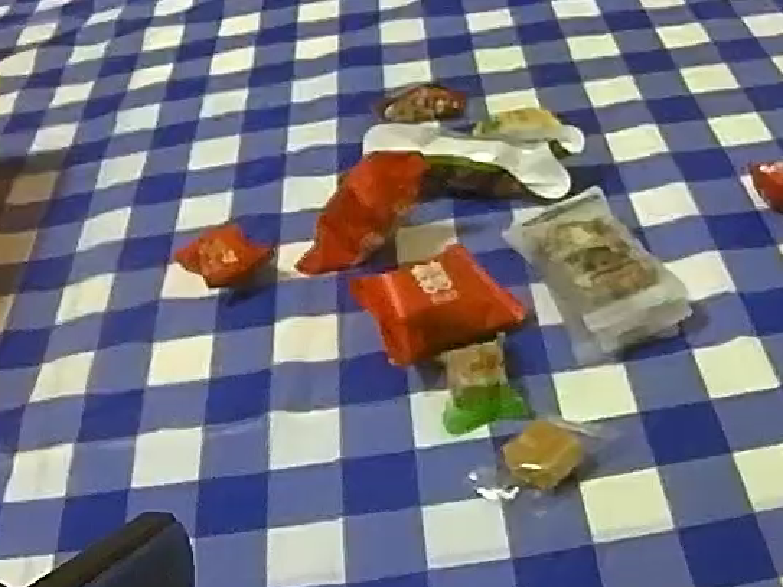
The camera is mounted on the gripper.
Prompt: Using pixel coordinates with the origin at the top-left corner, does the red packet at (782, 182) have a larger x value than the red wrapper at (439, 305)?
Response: Yes.

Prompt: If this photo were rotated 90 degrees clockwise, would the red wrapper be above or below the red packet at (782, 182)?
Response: Above.

